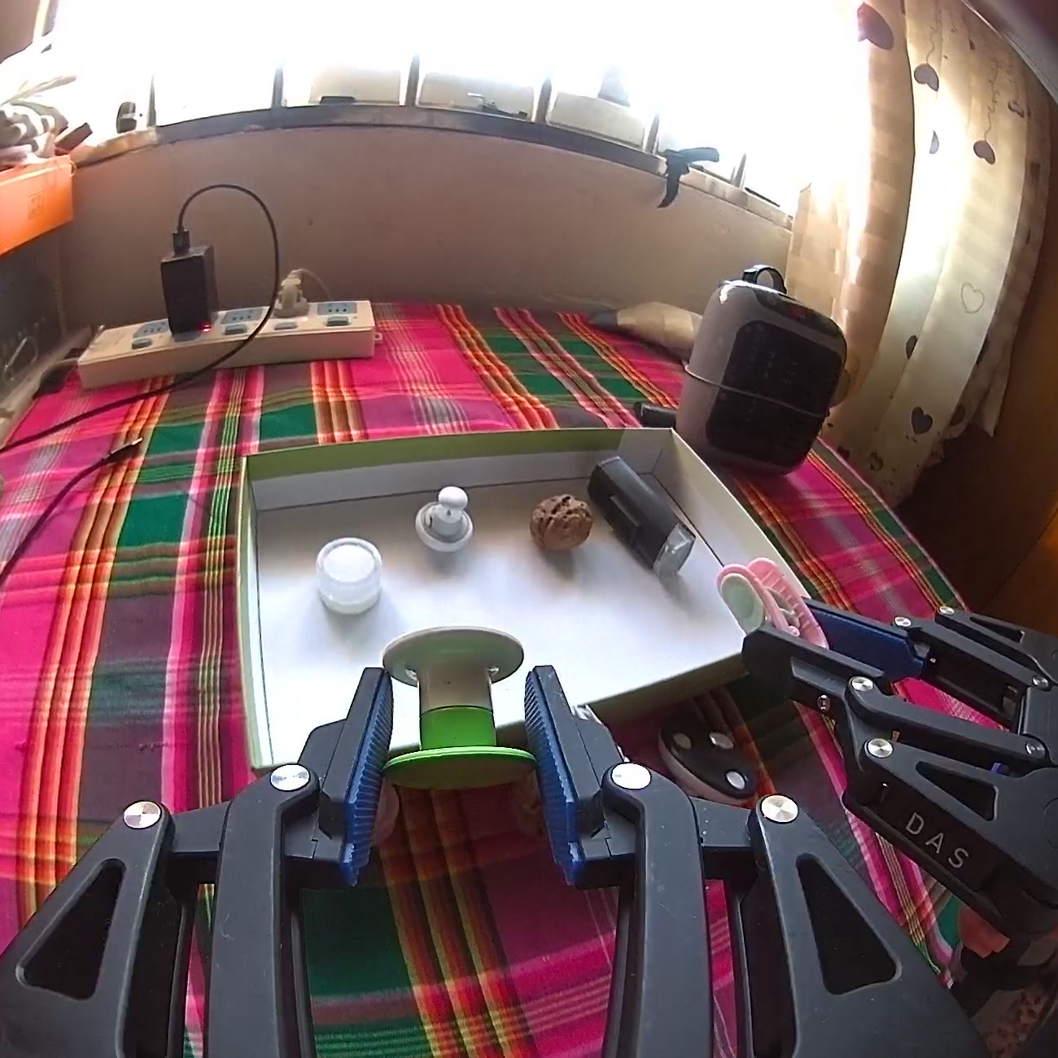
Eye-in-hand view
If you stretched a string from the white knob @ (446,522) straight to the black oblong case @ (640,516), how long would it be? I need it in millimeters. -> 96 millimeters or so.
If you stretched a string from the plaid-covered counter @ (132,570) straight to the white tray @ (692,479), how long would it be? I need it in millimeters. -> 299 millimeters or so.
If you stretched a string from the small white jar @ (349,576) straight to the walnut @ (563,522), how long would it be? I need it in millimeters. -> 98 millimeters or so.
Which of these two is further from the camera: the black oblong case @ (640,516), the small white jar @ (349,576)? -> The black oblong case lies farther out.
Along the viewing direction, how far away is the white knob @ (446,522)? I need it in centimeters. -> Roughly 21.7 centimeters from the viewpoint.
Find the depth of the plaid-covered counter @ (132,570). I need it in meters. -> 0.201 meters or so.
